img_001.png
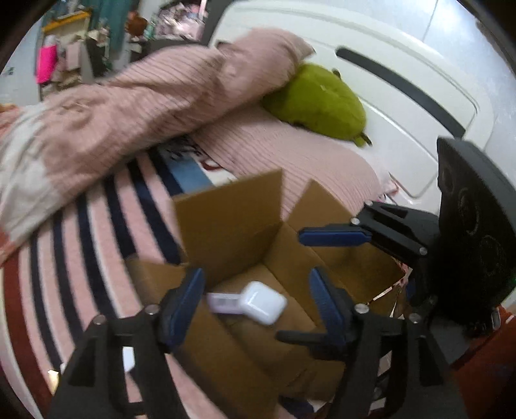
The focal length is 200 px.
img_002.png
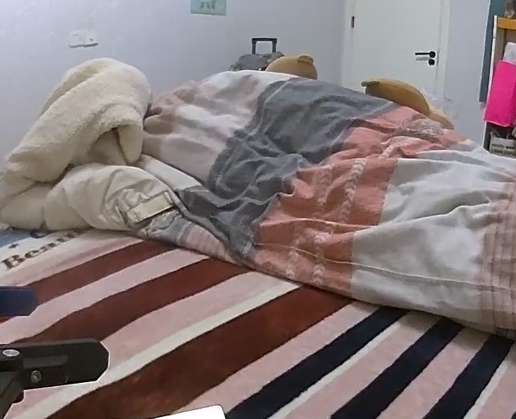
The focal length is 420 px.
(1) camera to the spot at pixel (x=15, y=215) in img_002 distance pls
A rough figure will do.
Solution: 736 mm
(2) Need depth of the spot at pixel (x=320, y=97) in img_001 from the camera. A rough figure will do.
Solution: 449 mm
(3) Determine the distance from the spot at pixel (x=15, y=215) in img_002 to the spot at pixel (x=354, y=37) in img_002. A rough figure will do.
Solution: 3154 mm
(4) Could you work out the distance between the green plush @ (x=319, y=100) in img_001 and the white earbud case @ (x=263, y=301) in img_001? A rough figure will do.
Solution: 507 mm
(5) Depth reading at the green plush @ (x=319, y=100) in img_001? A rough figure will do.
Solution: 451 mm
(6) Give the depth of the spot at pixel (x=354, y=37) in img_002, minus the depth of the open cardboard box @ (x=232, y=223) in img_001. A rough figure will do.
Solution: 3059 mm
